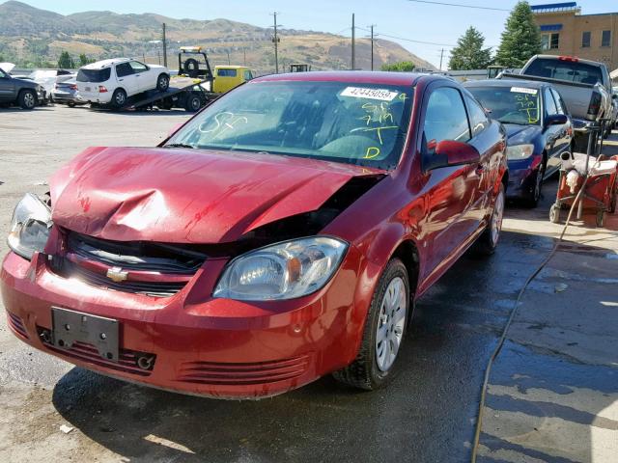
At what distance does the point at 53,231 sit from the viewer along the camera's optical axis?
284 centimetres

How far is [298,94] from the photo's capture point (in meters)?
4.03

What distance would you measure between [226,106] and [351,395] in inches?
82.5

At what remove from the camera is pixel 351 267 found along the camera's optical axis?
8.91 feet

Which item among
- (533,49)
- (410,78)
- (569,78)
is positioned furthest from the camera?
(533,49)

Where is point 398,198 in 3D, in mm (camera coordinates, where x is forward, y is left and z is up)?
(3215, -460, 172)

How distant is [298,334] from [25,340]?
4.29 ft

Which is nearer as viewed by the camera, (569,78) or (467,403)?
(467,403)

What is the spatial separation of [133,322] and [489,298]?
3.10m

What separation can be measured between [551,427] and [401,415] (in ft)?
2.31

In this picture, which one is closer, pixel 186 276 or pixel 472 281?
pixel 186 276

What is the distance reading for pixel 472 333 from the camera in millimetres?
4059

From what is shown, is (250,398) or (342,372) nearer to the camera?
(250,398)

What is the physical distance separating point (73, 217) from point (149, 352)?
2.39ft

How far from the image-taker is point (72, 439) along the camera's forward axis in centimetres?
272

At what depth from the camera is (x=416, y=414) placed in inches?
119

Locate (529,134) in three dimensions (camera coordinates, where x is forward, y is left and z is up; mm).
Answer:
(8195, -2898, 1275)

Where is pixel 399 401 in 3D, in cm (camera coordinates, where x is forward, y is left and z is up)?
(312, -45, -85)

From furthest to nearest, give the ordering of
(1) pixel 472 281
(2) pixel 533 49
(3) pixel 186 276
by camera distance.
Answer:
(2) pixel 533 49 → (1) pixel 472 281 → (3) pixel 186 276

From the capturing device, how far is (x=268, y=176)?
9.62 feet

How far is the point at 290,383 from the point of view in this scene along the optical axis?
8.45ft

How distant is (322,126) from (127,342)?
1845mm

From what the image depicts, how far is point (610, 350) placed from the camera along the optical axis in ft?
12.6
